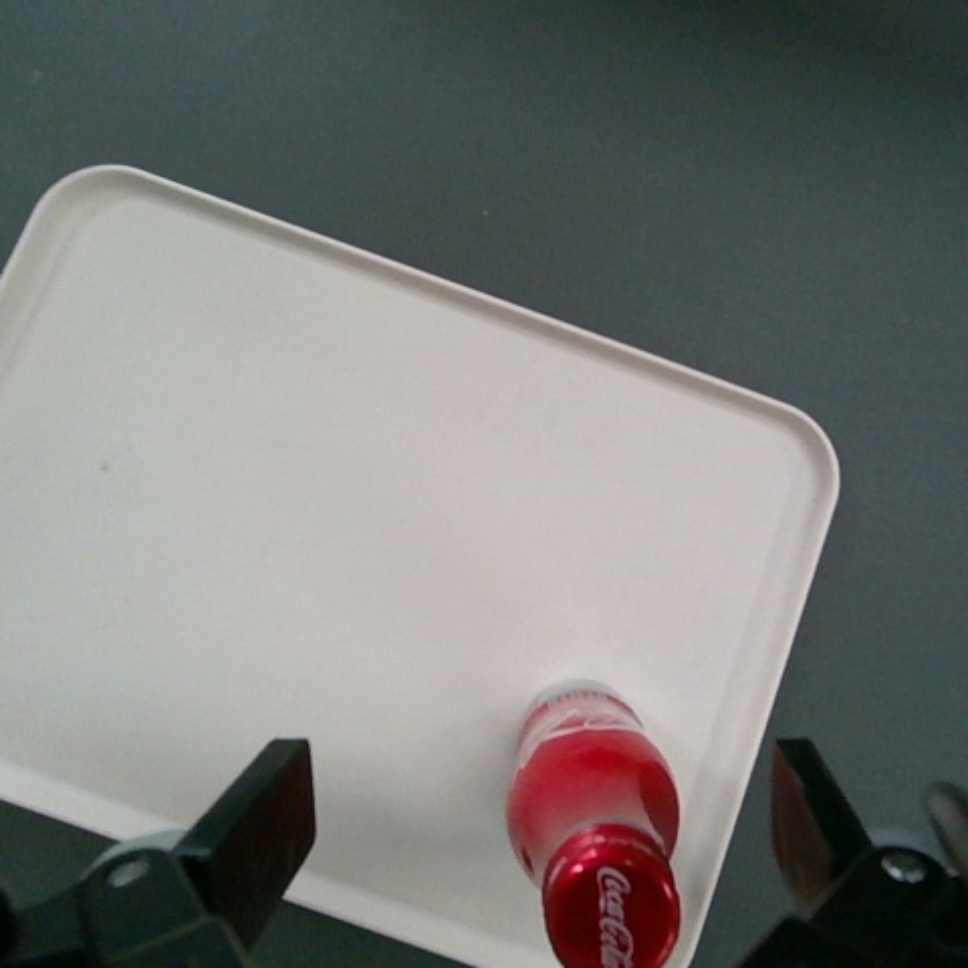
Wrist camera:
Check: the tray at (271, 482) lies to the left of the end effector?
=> yes
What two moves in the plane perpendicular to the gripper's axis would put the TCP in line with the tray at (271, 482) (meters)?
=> left 0.125 meters, up 0.031 meters
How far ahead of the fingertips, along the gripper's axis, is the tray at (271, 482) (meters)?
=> 0.185 meters
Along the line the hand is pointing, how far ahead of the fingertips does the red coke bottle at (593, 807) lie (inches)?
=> 1.5 inches
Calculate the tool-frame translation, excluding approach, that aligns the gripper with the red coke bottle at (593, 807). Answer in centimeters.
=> right 1.3 centimeters, down 3.4 centimeters
